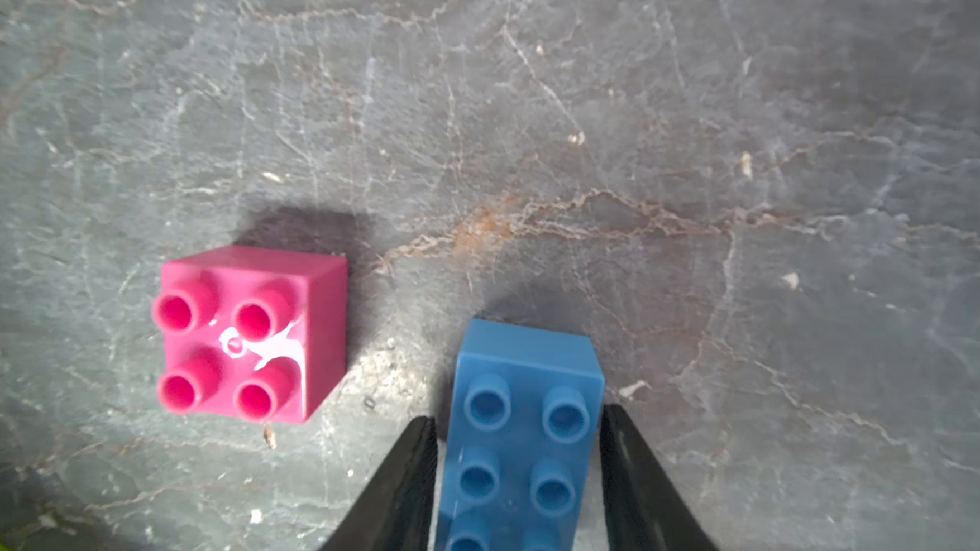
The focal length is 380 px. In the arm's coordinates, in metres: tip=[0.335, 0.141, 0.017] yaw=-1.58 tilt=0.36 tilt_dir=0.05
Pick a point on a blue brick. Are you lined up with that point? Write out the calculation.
Blue brick: at (527, 393)
Spot straight below the gripper: (512, 446)
Offset right in the picture ≈ 0.004 m
Offset up in the picture ≈ 0.020 m
Picture right, in the arm's axes = (cos(yaw), sin(yaw)) = (cos(-1.58), sin(-1.58)) = (-0.009, -1.000)
Picture up, in the arm's axes = (-sin(yaw), cos(yaw)) = (1.000, -0.009)
Move = offset right · picture right + offset up · picture up = 0.004 · (-0.009, -1.000) + 0.020 · (1.000, -0.009) = (0.020, -0.004) m
Target = tip + move = (0.335, 0.141) + (0.020, -0.004) = (0.355, 0.137) m
Length of the move = √(0.020² + (-0.004)²) = 0.02040 m
Lined up (within 0.02 m)? 0.02040 ≥ 0.02, so no
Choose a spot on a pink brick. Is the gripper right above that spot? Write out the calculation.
Pink brick: at (248, 307)
Spot straight below the gripper: (512, 446)
Offset right in the picture ≈ -0.054 m
Offset up in the picture ≈ 0.039 m
Picture right, in the arm's axes = (cos(yaw), sin(yaw)) = (cos(-1.58), sin(-1.58)) = (-0.009, -1.000)
Picture up, in the arm's axes = (-sin(yaw), cos(yaw)) = (1.000, -0.009)
Move = offset right · picture right + offset up · picture up = -0.054 · (-0.009, -1.000) + 0.039 · (1.000, -0.009) = (0.039, 0.054) m
Target = tip + move = (0.335, 0.141) + (0.039, 0.054) = (0.374, 0.195) m
Length of the move = √(0.039² + 0.054²) = 0.067 m
Lined up (within 0.02 m)? 0.067 ≥ 0.02, so no
